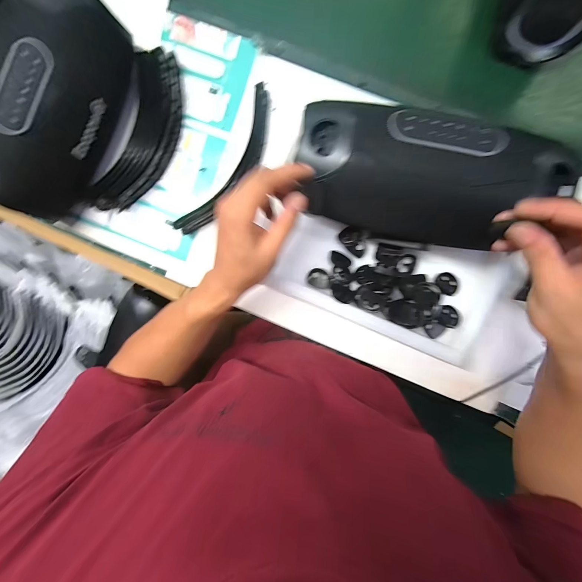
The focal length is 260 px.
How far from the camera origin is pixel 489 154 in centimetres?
24.8

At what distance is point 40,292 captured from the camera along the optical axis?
1.803 feet

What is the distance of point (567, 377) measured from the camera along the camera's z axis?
229mm

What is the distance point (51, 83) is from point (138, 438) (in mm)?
421

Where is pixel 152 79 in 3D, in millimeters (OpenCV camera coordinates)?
(-201, -306, 381)

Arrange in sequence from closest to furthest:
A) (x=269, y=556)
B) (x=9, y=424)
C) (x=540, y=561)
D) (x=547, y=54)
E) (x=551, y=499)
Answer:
(x=269, y=556)
(x=540, y=561)
(x=551, y=499)
(x=547, y=54)
(x=9, y=424)

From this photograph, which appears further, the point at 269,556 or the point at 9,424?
the point at 9,424

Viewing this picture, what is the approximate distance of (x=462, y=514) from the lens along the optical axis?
0.689 ft

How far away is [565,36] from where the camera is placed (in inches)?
12.60

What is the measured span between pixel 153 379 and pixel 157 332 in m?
0.07

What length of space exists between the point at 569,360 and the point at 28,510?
16.60 inches

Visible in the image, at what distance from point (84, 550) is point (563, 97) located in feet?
2.29

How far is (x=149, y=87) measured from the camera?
381 millimetres

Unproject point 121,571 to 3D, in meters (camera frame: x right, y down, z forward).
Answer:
(-0.093, 0.154, 0.144)

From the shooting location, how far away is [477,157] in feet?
0.82

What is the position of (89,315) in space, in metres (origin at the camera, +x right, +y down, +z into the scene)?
(-0.426, 0.051, 0.555)

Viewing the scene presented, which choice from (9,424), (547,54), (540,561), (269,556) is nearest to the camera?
(269,556)

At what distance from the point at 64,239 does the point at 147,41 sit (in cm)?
34.6

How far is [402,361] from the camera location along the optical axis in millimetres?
421

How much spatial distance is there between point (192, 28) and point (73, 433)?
1.841ft

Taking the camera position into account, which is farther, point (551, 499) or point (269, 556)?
point (551, 499)

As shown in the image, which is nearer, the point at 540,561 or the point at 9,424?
the point at 540,561

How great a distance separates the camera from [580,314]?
0.20 metres
